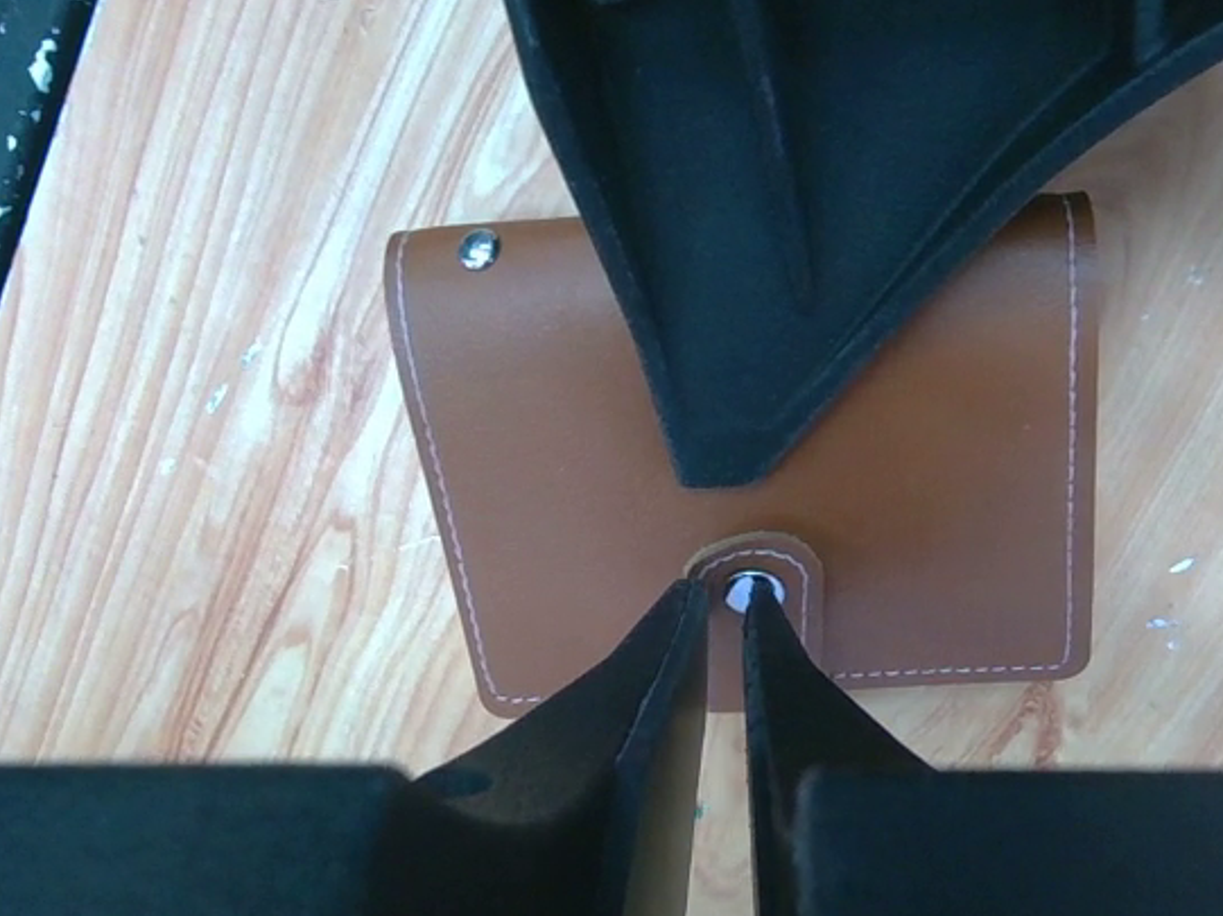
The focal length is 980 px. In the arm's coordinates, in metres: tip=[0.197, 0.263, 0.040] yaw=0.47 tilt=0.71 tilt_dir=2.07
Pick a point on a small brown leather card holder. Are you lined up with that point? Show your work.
Small brown leather card holder: pixel (916, 528)
Going straight down, the gripper lands at: (729, 565)
Gap right in the picture ~ 0.030 m
Gap up in the picture ~ 0.012 m
Picture right, in the arm's axes = (cos(yaw), sin(yaw)) = (cos(0.47), sin(0.47)) = (0.892, 0.453)
Picture up, in the arm's axes = (-sin(yaw), cos(yaw)) = (-0.453, 0.892)
Move = gap right * picture right + gap up * picture up = 0.030 * (0.892, 0.453) + 0.012 * (-0.453, 0.892) = (0.021, 0.024) m
Target = tip + move = (0.197, 0.263) + (0.021, 0.024) = (0.218, 0.287) m
Distance to move = sqrt(0.021**2 + 0.024**2) = 0.032 m
Lined up (within 0.02 m)? 0.032 >= 0.02, so no
